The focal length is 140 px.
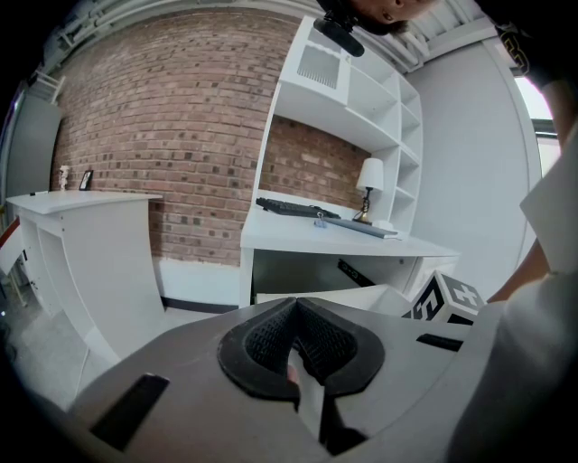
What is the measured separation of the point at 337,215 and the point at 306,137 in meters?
0.518

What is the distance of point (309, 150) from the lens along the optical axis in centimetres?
76.4

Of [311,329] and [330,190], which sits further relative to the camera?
[330,190]

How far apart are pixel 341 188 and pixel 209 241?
908mm

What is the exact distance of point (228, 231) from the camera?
0.750 metres

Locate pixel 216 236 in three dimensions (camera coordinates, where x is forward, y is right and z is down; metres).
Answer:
(0.736, -0.445, 0.038)

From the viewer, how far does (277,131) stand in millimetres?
687

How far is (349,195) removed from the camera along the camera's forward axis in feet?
3.000

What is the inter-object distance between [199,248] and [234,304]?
45.2cm

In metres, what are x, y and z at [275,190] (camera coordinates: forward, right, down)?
(0.769, -0.103, -0.230)

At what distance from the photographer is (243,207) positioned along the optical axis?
29.29 inches

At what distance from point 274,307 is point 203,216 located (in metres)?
0.787

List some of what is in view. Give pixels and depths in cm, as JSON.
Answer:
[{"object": "lamp", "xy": [368, 177], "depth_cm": 66.0}]

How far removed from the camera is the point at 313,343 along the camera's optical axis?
80 millimetres

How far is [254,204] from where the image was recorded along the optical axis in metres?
0.456

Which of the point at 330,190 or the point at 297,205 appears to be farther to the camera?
the point at 330,190

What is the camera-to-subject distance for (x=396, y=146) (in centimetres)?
60.8

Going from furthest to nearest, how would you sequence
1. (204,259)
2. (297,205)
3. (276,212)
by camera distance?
(204,259) > (297,205) > (276,212)
